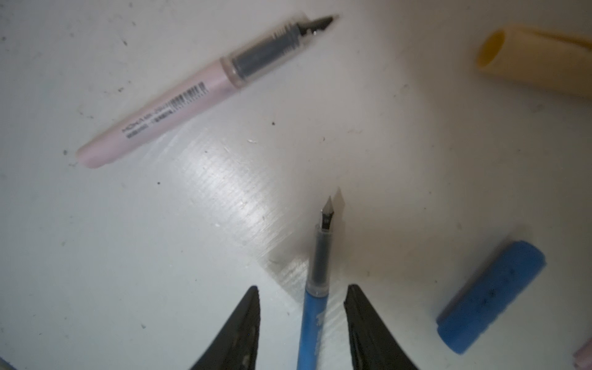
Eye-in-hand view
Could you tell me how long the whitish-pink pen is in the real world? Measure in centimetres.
Roughly 11 centimetres at its longest.
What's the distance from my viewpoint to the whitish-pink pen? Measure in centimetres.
Close to 8 centimetres.
